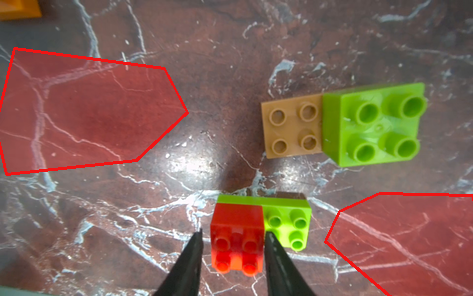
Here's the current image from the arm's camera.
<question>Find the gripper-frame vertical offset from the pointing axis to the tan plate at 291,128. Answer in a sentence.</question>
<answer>Jog 0.05m up.</answer>
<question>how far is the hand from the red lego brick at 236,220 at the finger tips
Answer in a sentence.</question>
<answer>I'd put it at 0.01m.</answer>
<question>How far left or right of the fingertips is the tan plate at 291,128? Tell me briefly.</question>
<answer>Looks like 0.03m to the right.</answer>
